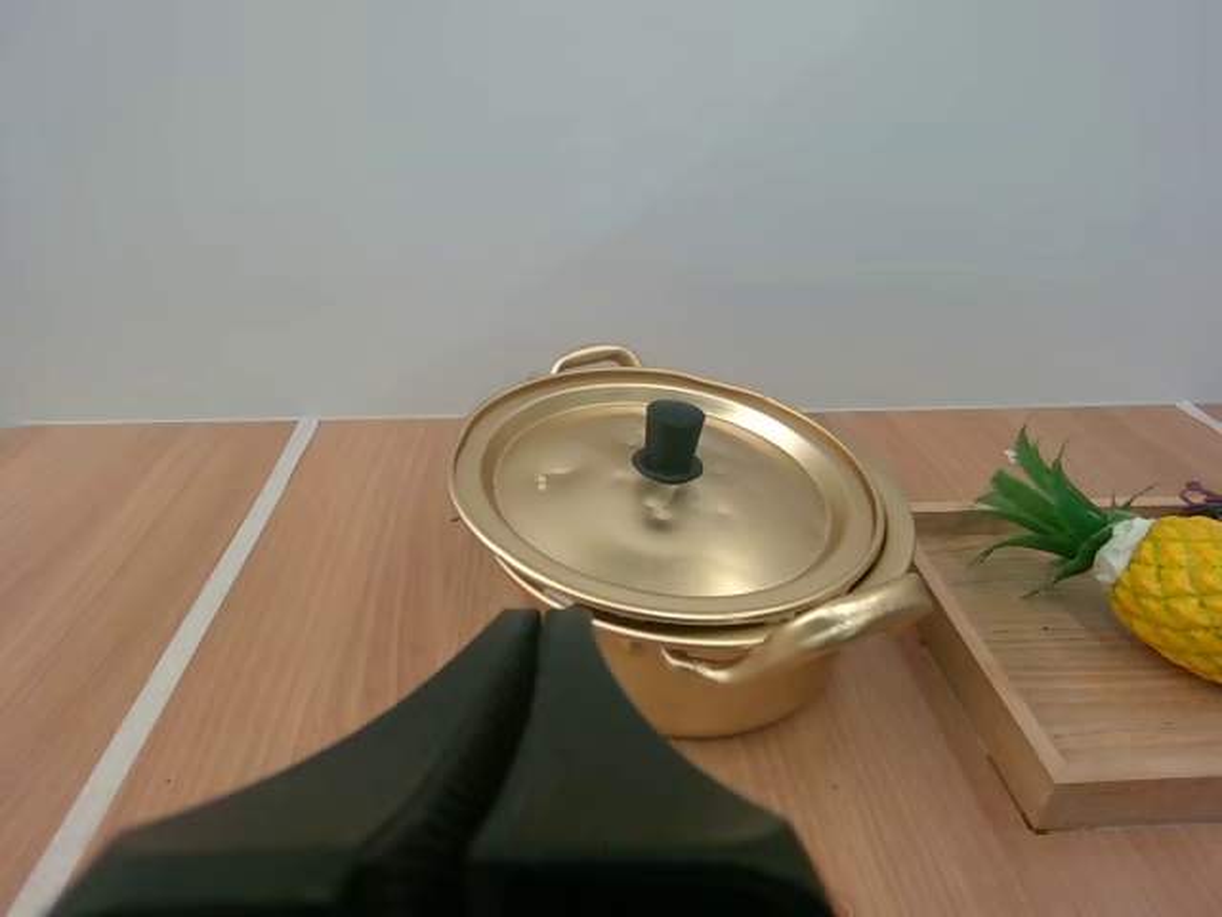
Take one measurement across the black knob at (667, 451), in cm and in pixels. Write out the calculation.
Physical span ≈ 3.2 cm
Opposite edges: (666, 482), (669, 400)
Apparent span = √((669 − 666)² + (482 − 400)²) = 82 px
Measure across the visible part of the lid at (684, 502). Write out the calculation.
Physical span ≈ 16.6 cm
Opposite edges: (466, 429), (868, 565)
Apparent span = √((868 − 466)² + (565 − 429)²) = 424 px
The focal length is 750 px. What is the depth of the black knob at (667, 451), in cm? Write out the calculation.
Depth = focal length × physical span / apparent span = 750 × 3.2 / 82 = 29.3 cm
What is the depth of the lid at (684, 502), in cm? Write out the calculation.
Depth = focal length × physical span / apparent span = 750 × 16.6 / 424 = 29.4 cm
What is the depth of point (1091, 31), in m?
0.400
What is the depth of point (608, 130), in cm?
40.7
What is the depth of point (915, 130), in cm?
41.9
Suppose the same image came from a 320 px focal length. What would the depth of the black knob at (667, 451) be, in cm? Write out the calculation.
Depth = focal length × physical span / apparent span = 320 × 3.2 / 82 = 12.5 cm
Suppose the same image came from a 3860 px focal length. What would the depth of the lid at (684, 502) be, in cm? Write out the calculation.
Depth = focal length × physical span / apparent span = 3860 × 16.6 / 424 = 151.1 cm
